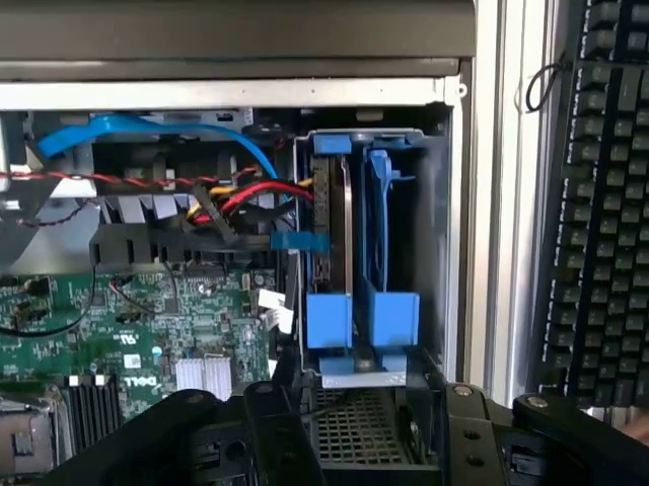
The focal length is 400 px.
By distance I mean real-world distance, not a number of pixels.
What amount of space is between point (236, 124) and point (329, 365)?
127 mm

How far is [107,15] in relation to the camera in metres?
0.156

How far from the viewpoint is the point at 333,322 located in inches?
7.55

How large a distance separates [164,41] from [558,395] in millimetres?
393

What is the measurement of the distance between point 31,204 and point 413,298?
7.33 inches

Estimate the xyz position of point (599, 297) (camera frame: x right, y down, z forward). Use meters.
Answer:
(0.229, 0.041, 0.328)

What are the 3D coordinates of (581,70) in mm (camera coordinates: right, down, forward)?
(205, -141, 313)

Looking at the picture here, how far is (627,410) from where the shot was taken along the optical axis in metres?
0.375

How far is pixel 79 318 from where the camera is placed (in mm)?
316

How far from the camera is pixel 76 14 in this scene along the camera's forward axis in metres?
0.155

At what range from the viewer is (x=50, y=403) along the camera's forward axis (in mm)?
332

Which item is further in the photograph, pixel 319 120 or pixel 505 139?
pixel 505 139

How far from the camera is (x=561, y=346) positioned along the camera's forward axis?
33.9cm

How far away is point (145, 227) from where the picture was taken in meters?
0.243

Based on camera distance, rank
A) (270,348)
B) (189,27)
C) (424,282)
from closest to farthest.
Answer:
(189,27) < (424,282) < (270,348)

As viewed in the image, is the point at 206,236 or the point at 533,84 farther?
the point at 533,84

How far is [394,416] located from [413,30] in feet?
0.686

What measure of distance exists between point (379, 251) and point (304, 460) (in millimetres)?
159

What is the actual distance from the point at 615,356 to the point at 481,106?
9.66 inches

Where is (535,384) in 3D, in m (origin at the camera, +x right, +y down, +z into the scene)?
(0.189, 0.122, 0.353)

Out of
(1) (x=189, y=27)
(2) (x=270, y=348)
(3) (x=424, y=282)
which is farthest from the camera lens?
(2) (x=270, y=348)

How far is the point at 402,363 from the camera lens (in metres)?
0.193

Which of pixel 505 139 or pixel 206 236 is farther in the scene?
pixel 505 139
